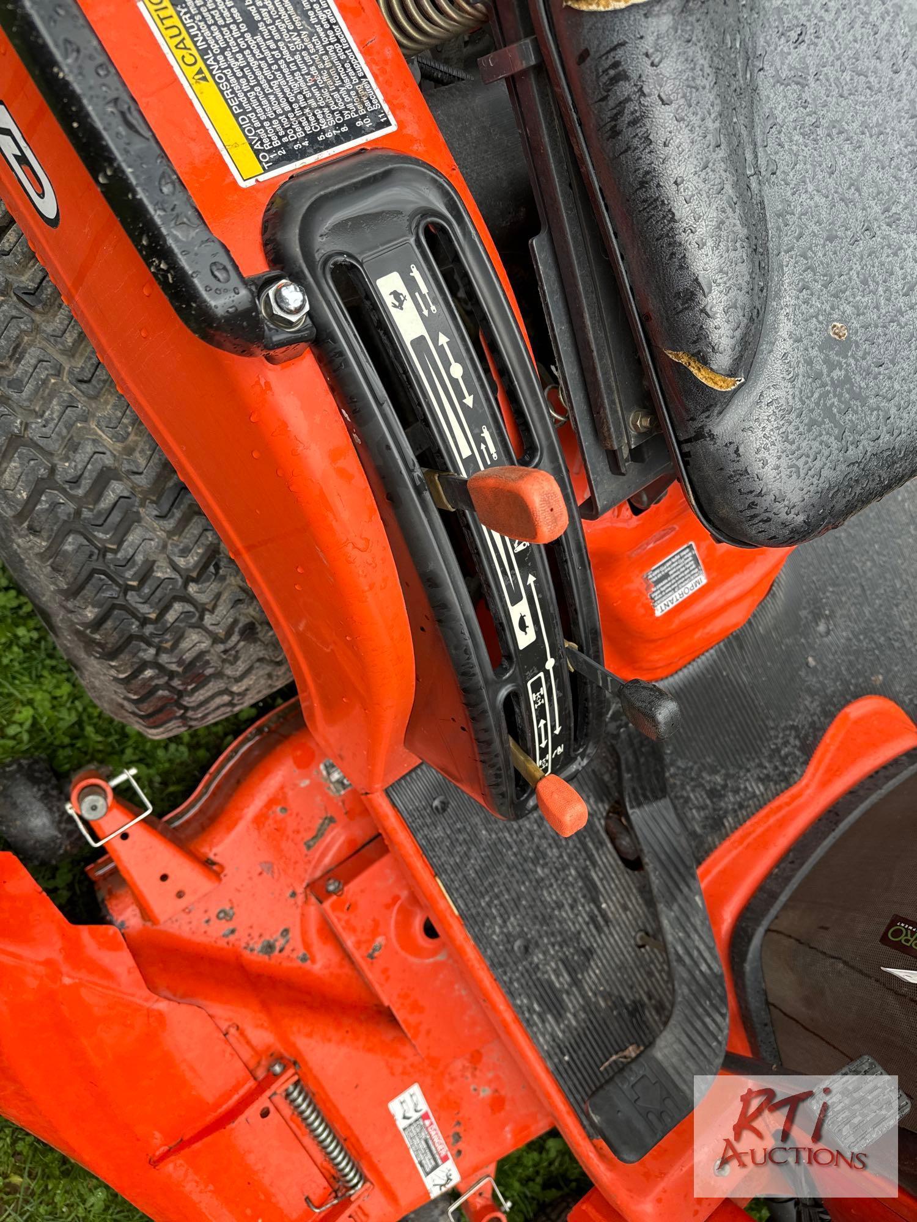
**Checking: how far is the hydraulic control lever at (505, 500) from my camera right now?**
0.72 meters from the camera.

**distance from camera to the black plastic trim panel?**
0.77 meters, roughly.

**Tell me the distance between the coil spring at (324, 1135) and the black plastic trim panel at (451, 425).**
0.67 meters or so.

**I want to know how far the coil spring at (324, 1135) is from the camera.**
About 1.09 meters.

